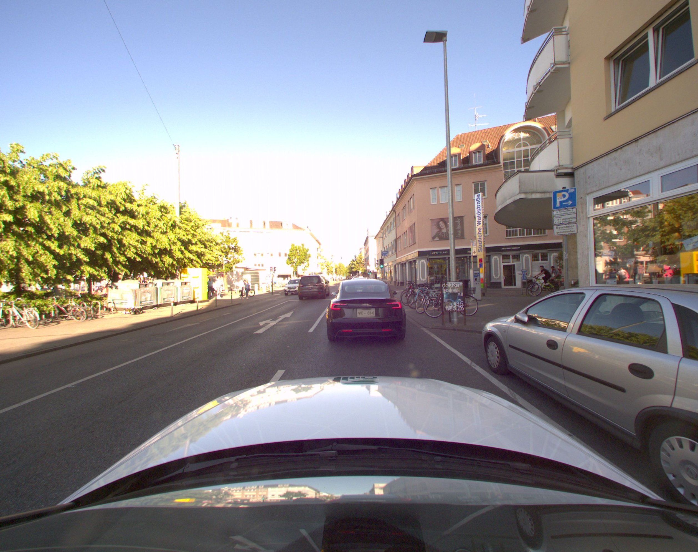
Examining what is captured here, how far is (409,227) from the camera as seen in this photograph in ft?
99.1

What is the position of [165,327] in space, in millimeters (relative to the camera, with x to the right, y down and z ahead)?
(-6735, 1861, 9969)

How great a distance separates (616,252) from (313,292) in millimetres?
14372

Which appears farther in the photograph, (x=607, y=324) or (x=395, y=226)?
(x=395, y=226)

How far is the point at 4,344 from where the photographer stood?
7.40 meters

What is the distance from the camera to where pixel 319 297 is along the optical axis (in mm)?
17888

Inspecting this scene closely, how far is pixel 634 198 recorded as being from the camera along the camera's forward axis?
749 cm

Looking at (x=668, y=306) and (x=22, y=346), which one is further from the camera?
(x=22, y=346)

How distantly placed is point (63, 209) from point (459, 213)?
26450 mm

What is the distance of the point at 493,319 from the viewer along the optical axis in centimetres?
439

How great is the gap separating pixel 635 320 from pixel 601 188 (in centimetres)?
707

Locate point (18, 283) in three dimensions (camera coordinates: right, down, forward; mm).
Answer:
(-13243, 304, 10877)

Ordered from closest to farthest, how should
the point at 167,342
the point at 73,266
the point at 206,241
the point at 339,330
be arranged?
the point at 339,330
the point at 167,342
the point at 73,266
the point at 206,241

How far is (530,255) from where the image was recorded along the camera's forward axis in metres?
23.1

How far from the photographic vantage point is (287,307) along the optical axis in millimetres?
14431

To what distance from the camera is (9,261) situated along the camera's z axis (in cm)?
965

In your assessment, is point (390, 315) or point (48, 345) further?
point (48, 345)

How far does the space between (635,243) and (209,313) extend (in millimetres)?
16660

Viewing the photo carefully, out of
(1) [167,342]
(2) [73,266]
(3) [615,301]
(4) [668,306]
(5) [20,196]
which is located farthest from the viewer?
(2) [73,266]

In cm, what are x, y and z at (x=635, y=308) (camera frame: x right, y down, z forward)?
(239, 27, 223)

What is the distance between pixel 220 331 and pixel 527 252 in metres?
24.8

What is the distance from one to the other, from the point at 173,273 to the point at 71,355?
1369 centimetres

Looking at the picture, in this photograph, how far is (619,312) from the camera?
2.36 meters
